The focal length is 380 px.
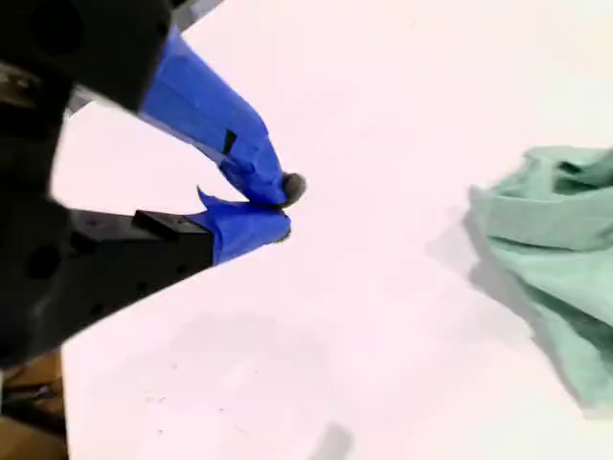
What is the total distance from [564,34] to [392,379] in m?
0.23

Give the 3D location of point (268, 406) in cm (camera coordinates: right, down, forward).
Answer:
(-2.2, 9.1, 19.9)

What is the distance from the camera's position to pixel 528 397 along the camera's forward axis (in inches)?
5.97

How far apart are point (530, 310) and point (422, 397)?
6.2 cm

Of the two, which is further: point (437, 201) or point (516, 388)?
point (437, 201)

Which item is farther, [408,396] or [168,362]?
[168,362]

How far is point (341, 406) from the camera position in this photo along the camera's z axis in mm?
184

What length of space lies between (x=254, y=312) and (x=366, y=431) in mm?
96

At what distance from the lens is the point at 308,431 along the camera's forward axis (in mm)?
185

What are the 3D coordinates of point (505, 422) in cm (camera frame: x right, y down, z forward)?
(7.9, 7.6, 15.1)

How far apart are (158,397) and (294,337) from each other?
0.310ft

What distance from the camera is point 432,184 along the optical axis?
0.22 m

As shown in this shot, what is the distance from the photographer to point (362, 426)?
0.575 feet

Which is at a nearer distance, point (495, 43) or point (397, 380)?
point (397, 380)

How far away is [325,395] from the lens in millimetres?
190

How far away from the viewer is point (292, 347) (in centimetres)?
21.1

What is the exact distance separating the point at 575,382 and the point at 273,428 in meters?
0.14

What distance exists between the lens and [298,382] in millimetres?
199

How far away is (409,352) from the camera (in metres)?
0.18

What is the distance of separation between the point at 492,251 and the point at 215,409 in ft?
0.55

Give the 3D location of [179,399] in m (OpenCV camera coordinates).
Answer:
(-0.077, 0.097, 0.222)
